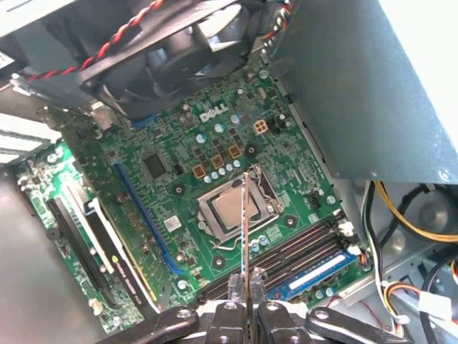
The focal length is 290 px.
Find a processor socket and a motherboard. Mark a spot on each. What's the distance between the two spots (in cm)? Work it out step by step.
Processor socket: at (220, 206), depth ≈ 25.3 cm
Motherboard: at (154, 190), depth ≈ 25.6 cm
Gap in the image plane ≈ 6.0 cm
Depth gap = 25.6 − 25.3 = 0.3 cm
Total distance = √(gap in the image plane² + depth gap²) = √(6.0² + 0.3²) = 6.0 cm
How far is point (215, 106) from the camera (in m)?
0.26
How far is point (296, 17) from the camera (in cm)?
18.8
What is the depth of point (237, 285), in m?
0.14
